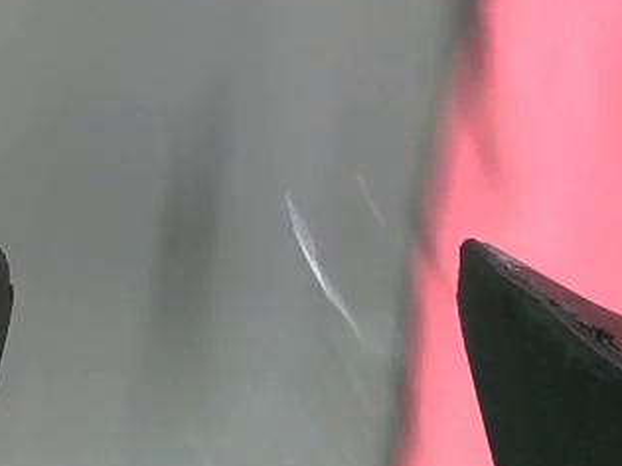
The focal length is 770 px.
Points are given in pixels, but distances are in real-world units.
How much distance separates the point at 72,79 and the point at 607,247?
17.6cm

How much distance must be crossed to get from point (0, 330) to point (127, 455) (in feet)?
0.345

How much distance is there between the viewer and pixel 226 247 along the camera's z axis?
23.9cm

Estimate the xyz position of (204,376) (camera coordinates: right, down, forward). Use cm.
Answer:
(-3.3, 4.4, 23.9)

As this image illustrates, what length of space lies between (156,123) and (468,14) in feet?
0.353

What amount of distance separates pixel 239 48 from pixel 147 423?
119 millimetres

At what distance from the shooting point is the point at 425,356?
0.250m

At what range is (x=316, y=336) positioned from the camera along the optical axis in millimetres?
247

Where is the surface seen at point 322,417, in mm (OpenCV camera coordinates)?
(3, 57, 248)

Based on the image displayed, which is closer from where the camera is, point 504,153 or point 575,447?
point 575,447

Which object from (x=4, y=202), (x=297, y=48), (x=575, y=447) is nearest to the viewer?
(x=575, y=447)

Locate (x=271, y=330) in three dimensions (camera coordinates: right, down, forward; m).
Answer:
(-0.013, 0.030, 0.243)

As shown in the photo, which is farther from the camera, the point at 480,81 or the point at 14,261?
the point at 480,81

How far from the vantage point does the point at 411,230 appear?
0.829ft

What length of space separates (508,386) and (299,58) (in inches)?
5.66

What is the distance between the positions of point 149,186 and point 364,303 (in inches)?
3.03

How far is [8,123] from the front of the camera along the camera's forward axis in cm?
22.1

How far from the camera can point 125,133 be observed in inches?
9.06

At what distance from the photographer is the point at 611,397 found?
0.310 feet

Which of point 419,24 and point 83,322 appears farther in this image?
point 419,24

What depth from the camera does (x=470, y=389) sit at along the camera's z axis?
25.2 cm

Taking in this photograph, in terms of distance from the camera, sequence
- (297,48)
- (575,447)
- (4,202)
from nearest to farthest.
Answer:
(575,447), (4,202), (297,48)

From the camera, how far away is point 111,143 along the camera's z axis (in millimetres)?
229
